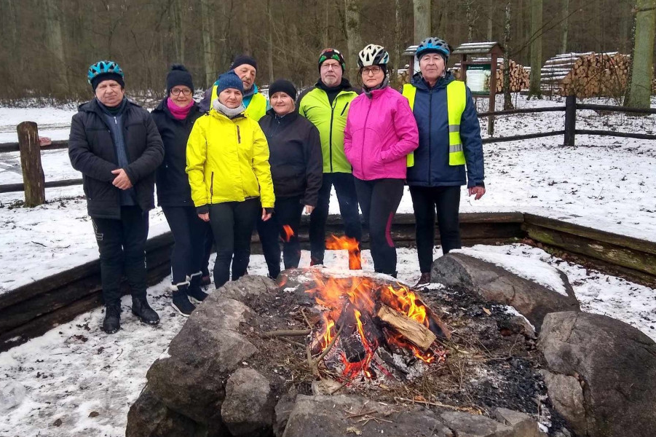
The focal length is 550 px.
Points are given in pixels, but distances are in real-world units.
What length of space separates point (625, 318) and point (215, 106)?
3.76 metres

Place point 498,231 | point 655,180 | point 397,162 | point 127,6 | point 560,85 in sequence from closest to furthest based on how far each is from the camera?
point 397,162
point 498,231
point 655,180
point 560,85
point 127,6

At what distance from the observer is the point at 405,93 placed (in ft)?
15.4

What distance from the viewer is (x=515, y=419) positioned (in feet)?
8.46

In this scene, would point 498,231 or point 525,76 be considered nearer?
point 498,231

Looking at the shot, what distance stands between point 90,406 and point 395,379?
6.45 feet

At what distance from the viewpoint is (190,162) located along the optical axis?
14.5 feet

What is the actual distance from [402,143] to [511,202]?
3.80 meters

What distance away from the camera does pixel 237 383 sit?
293 centimetres

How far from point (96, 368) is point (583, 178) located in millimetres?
7808

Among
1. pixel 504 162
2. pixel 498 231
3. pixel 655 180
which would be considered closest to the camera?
pixel 498 231

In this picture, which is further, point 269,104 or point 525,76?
point 525,76

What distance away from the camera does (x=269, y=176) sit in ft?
15.2

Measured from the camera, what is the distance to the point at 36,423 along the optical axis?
3296 mm

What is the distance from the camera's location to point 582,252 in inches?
223

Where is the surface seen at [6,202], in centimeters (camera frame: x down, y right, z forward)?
(-24, -488, 832)

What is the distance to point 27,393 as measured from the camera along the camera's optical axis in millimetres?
3620

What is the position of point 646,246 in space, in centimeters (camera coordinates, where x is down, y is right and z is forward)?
(26, 292, 501)

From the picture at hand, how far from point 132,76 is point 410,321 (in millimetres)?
24213

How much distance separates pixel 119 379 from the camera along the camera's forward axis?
3.79 m

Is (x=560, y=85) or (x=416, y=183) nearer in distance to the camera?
(x=416, y=183)

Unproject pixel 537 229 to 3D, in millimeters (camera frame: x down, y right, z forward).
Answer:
(128, 2374, 6199)

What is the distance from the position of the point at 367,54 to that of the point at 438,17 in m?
19.1
